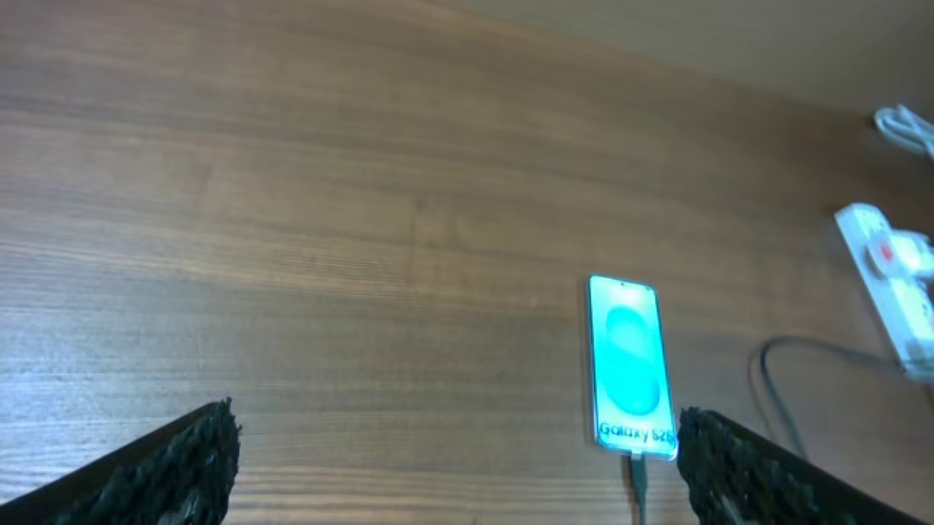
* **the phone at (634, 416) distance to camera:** 14.5 in
